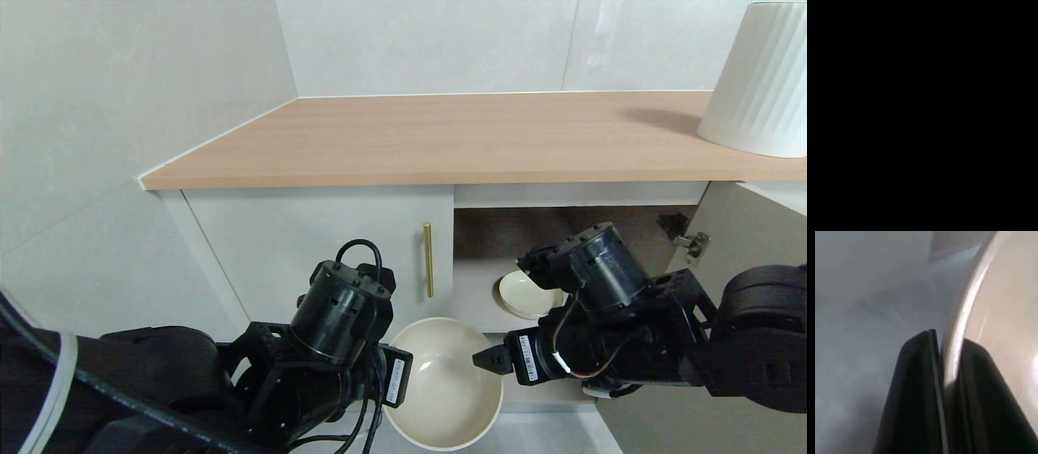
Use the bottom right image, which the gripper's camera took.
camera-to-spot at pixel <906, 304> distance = 71.4 centimetres.
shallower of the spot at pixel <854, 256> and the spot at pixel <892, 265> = The spot at pixel <854, 256>.
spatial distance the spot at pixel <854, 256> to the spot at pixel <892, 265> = 7.9 centimetres.
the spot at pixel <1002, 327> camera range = 15.4 centimetres.
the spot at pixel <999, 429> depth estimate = 8.3 centimetres.
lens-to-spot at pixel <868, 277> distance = 54.6 centimetres.
